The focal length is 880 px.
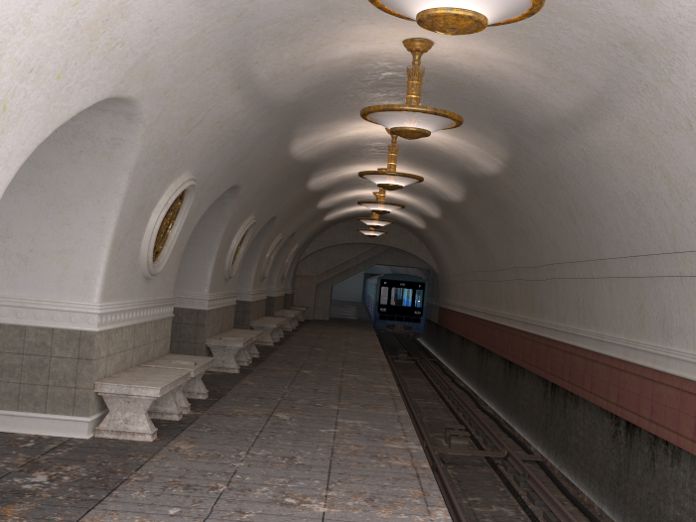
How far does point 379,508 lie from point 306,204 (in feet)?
49.5

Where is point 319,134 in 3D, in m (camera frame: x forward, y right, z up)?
(13.00, -0.42, 1.87)

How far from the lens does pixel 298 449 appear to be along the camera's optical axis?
8.35m

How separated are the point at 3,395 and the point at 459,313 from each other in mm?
20031

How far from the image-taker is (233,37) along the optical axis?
23.2 ft

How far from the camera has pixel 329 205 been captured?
24.4 metres

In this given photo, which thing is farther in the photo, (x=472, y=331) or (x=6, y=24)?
(x=472, y=331)

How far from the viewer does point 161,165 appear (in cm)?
848

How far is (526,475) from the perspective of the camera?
12.2 metres

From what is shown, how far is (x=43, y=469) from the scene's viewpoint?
6.72 meters

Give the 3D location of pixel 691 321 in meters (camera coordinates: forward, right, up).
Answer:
(8.38, 3.30, -0.58)

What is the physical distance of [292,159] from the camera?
551 inches

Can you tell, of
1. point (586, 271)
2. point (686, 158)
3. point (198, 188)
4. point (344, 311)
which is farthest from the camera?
point (344, 311)

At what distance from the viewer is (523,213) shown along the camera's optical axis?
14350mm

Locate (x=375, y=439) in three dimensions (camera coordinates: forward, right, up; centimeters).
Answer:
(921, 29, -187)

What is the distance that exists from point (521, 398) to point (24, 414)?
10868mm

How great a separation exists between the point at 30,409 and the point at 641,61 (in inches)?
238

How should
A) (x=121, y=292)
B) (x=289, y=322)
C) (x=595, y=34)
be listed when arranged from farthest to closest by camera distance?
(x=289, y=322) > (x=121, y=292) > (x=595, y=34)

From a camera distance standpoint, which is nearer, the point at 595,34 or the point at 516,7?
the point at 516,7

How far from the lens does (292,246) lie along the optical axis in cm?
2682

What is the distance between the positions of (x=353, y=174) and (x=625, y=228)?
9677 mm

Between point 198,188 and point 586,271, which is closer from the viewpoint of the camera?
point 198,188

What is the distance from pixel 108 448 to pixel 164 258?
2.88 m
